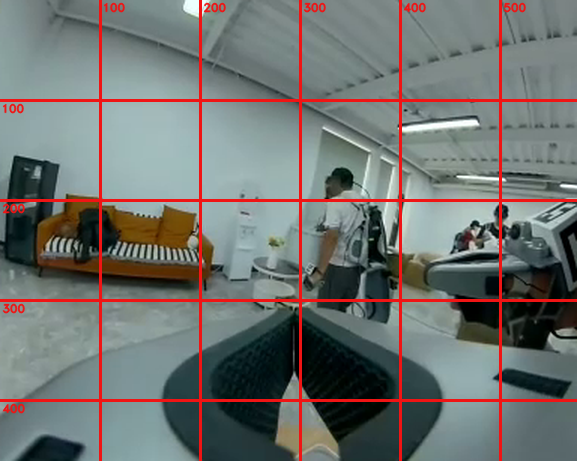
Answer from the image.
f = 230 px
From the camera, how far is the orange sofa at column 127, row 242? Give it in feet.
Roughly 7.2 ft
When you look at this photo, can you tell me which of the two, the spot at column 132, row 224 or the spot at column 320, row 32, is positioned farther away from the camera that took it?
The spot at column 132, row 224
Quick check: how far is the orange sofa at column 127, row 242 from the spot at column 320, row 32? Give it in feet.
Roughly 10.1 ft
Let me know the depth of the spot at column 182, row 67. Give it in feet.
Roughly 7.6 ft
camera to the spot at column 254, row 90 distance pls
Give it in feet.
Roughly 9.6 ft
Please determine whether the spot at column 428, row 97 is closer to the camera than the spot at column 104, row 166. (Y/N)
N
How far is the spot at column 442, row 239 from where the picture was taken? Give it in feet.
Roughly 18.7 ft
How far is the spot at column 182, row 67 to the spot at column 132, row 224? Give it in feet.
Roughly 6.7 ft
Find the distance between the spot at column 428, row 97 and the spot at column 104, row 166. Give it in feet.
Roughly 14.2 ft
